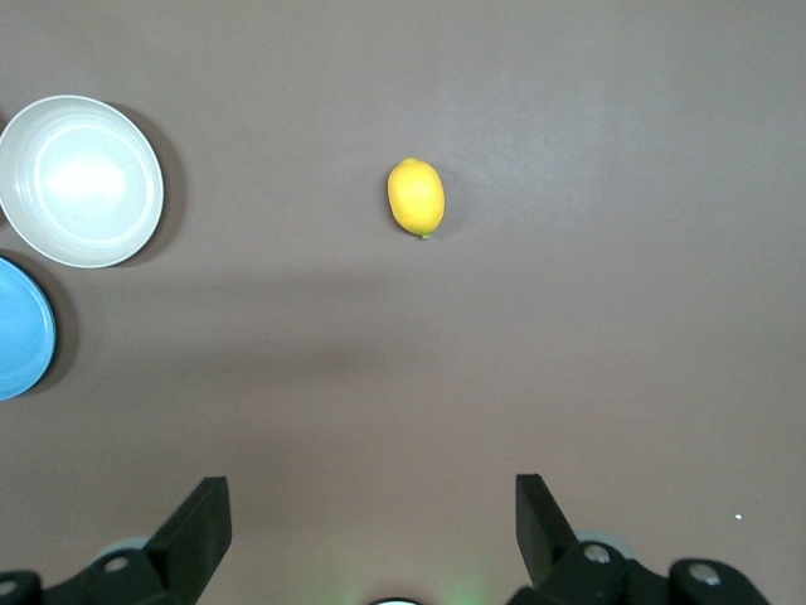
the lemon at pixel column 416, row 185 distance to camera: 0.535 metres
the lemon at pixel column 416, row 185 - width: 0.061 metres
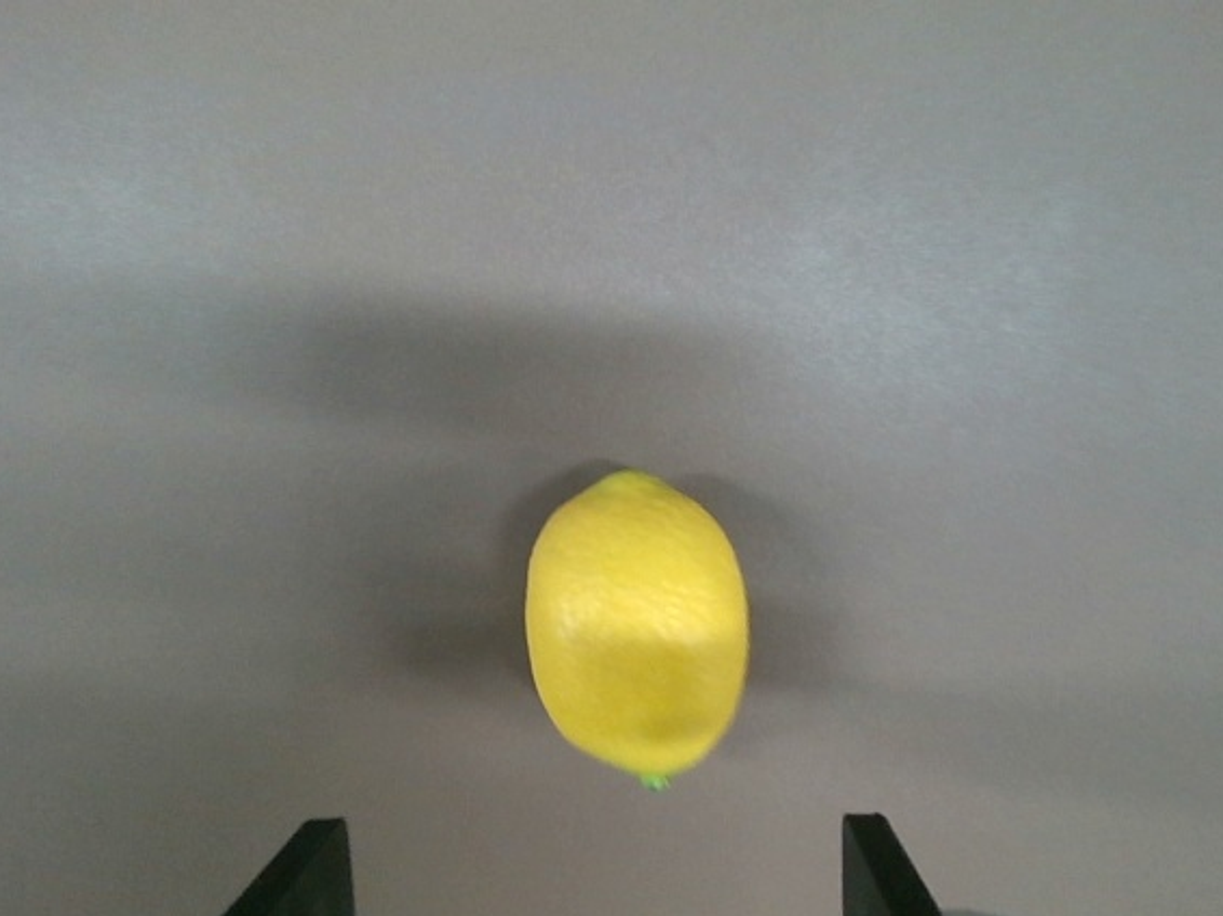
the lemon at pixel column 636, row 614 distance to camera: 0.214 metres
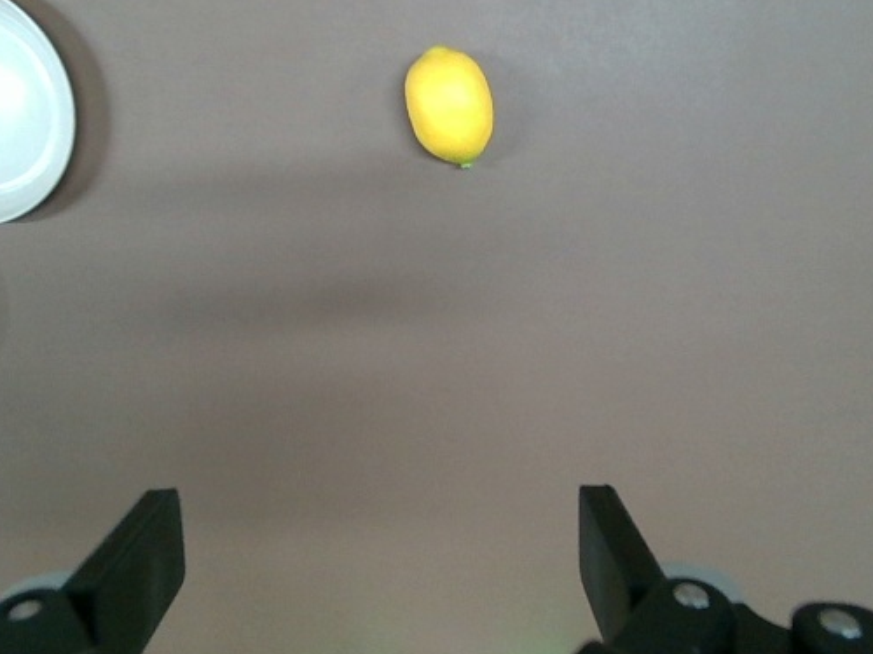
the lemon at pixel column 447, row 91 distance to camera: 0.478 metres
